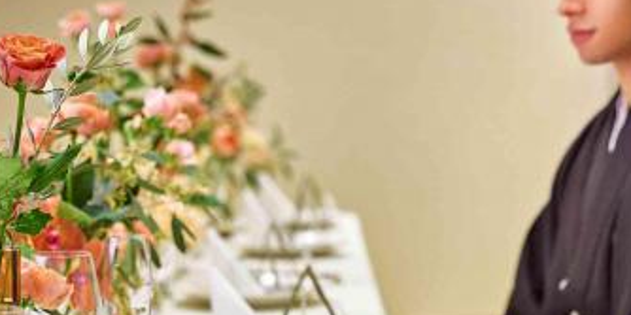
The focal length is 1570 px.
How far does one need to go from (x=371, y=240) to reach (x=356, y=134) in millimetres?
387

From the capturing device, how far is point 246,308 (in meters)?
2.17

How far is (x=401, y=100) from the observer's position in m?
5.69

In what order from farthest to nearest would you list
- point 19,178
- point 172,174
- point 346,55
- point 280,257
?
point 346,55, point 280,257, point 172,174, point 19,178

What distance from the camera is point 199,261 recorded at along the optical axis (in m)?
3.12

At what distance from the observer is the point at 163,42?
4.17 m

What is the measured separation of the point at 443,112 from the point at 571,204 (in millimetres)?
2776

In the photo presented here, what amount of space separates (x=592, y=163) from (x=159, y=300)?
839 millimetres

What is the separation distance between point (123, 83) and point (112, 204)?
54cm

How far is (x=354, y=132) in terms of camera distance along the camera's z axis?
18.6ft

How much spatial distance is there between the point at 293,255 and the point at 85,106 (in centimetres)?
197

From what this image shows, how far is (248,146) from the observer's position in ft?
15.0

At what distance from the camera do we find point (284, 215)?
4479 millimetres

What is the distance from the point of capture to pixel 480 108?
18.7 feet

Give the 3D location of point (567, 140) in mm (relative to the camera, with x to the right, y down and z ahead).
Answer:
(929, -63, 5752)

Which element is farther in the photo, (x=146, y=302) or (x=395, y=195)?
(x=395, y=195)

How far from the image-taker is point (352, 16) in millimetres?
5680

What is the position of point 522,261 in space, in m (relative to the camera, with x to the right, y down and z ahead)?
(0.40, 0.20, 3.03)

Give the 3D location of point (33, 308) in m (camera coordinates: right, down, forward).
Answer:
(-0.26, 0.14, 1.48)

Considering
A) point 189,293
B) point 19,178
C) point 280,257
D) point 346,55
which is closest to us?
point 19,178

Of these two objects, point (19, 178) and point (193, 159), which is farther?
point (193, 159)

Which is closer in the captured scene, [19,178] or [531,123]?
[19,178]

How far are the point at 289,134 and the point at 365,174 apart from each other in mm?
308
